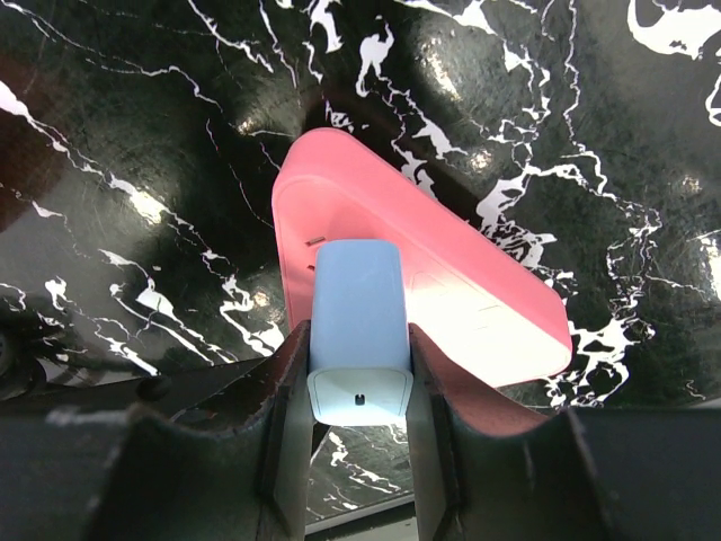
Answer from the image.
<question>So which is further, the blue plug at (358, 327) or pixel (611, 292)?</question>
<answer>pixel (611, 292)</answer>
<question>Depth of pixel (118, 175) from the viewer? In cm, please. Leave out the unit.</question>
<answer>17.9</answer>
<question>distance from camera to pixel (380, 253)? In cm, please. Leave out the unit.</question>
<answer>13.7</answer>
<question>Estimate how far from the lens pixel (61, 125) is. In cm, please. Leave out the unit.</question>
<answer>16.6</answer>
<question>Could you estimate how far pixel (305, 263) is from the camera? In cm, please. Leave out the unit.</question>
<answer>15.4</answer>
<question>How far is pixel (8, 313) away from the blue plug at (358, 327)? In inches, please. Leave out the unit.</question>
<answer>8.5</answer>
